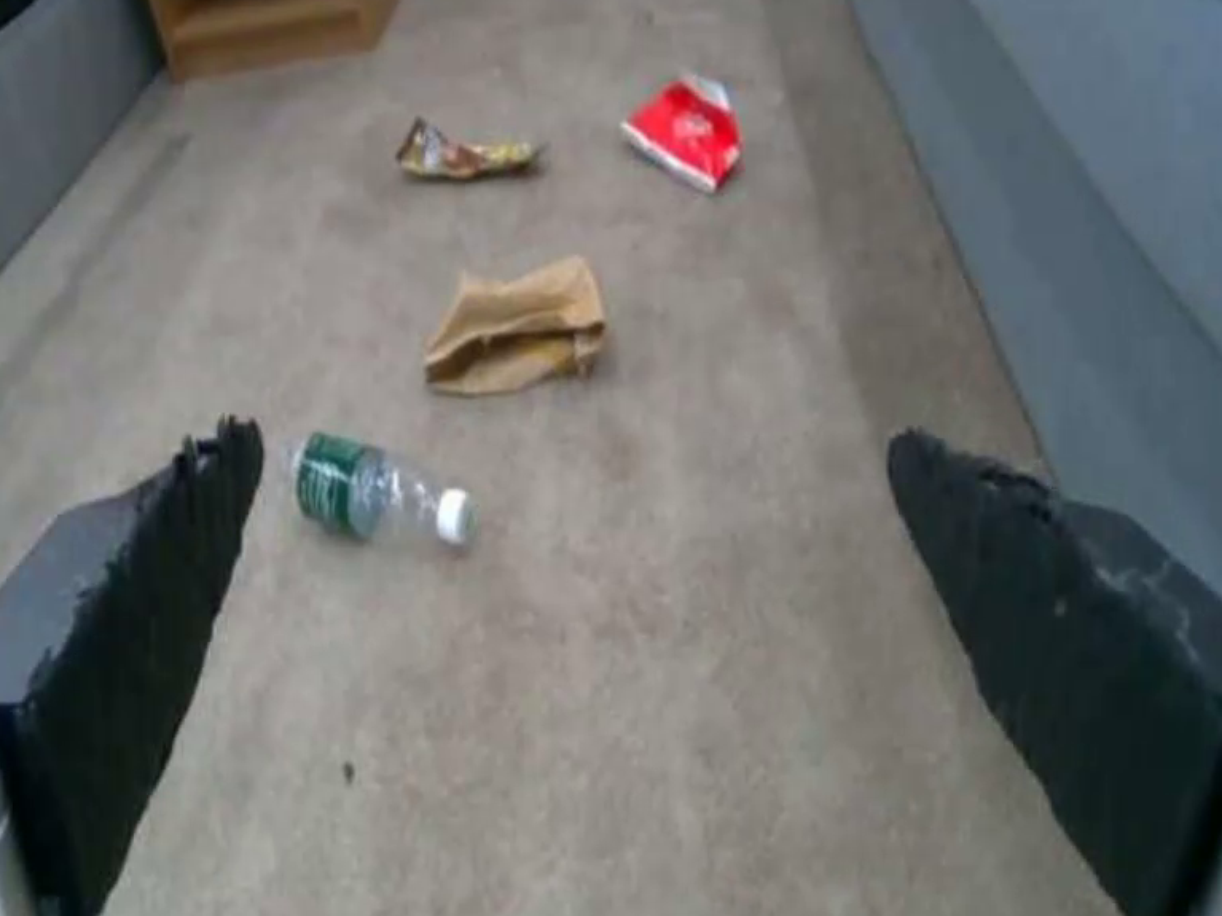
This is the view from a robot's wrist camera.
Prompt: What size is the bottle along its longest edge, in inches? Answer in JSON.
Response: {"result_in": 6.4}

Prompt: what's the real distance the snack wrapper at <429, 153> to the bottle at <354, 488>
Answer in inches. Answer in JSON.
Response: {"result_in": 21.4}

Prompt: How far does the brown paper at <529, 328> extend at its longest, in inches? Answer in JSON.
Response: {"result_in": 6.8}

